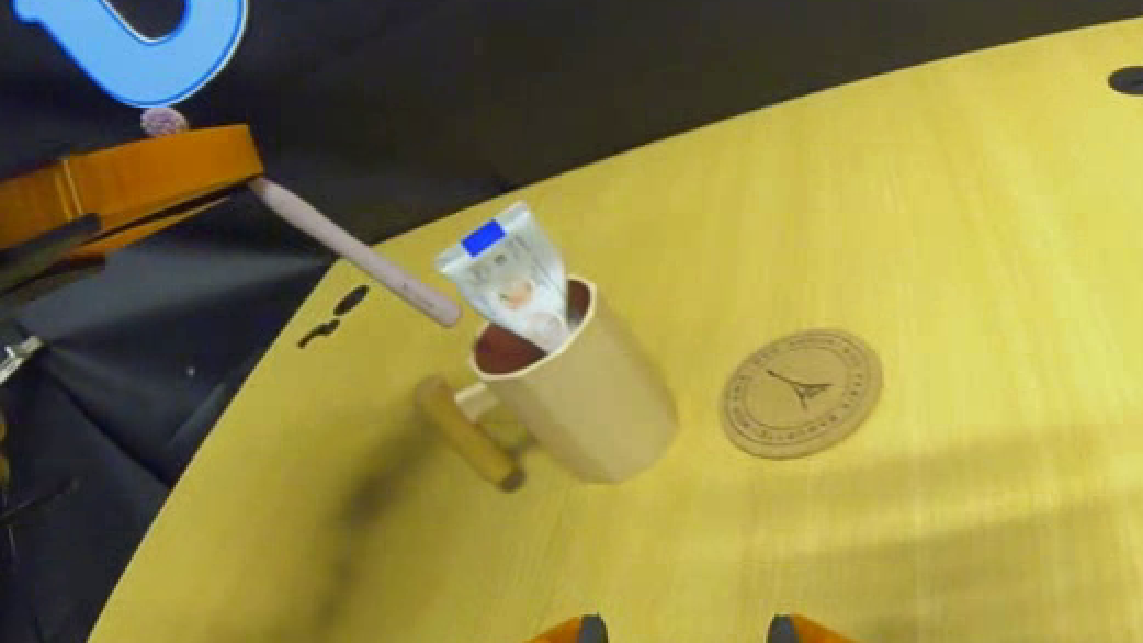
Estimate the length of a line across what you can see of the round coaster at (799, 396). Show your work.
Actual span ≈ 9.0 cm
Edge pixels: (723, 419), (879, 367)
Span in pixels = √((879 − 723)² + (419 − 367)²) = 164 px
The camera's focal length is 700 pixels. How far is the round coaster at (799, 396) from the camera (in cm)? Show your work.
Depth = focal length × actual span ÷ span in pixels = 700 × 9.0 ÷ 164 = 38.4 cm
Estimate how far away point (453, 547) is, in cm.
38.9
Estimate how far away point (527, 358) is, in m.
0.375
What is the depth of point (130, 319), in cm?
78.3
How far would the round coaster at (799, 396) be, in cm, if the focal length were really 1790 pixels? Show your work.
Depth = focal length × actual span ÷ span in pixels = 1790 × 9.0 ÷ 164 = 98.2 cm
